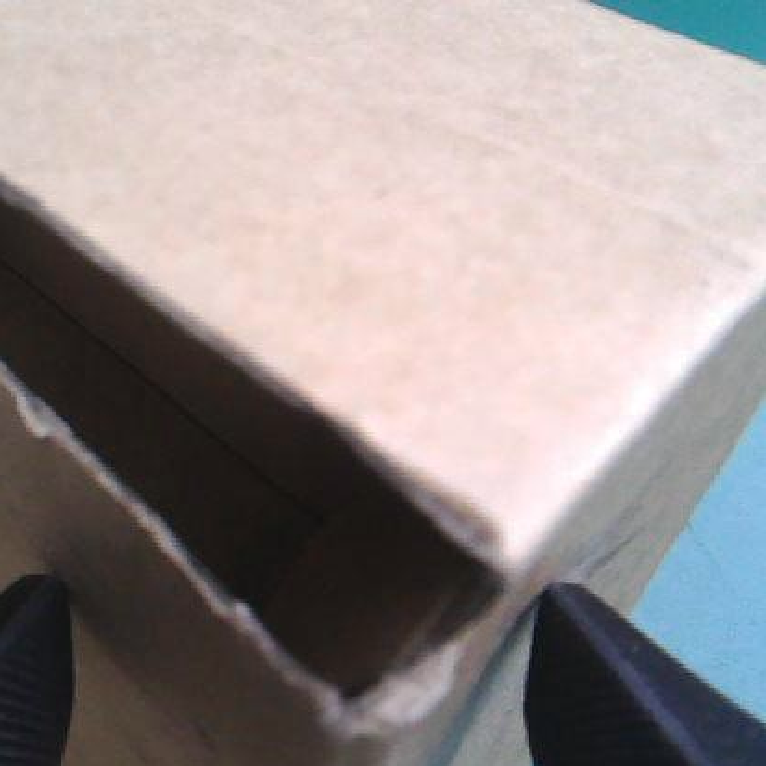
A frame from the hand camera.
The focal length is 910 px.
<question>Figure out the three-component gripper-frame offset to the box at [323, 329].
(A) 0.1 inches right; 1.8 inches down; 0.5 inches back (B) 0.1 inches right; 1.8 inches up; 0.5 inches back</question>
<answer>B</answer>
